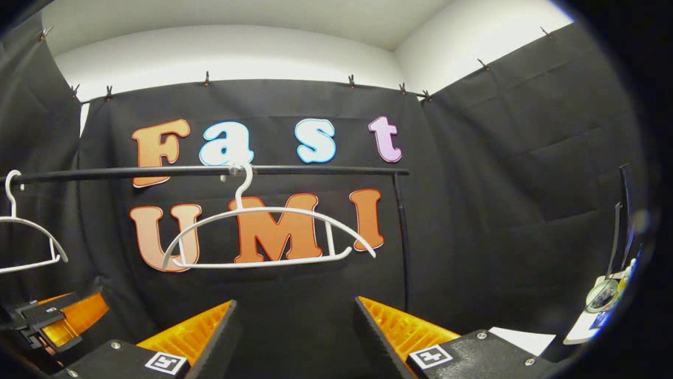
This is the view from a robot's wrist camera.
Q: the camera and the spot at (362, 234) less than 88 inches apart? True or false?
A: true
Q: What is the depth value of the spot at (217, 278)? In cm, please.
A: 73.6 centimeters
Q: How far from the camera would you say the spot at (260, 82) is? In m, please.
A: 1.061 meters
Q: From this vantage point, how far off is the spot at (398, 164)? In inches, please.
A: 48.4 inches
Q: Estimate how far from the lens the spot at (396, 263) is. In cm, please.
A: 105.0 centimeters
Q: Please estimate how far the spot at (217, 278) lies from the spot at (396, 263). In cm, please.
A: 79.4 centimeters
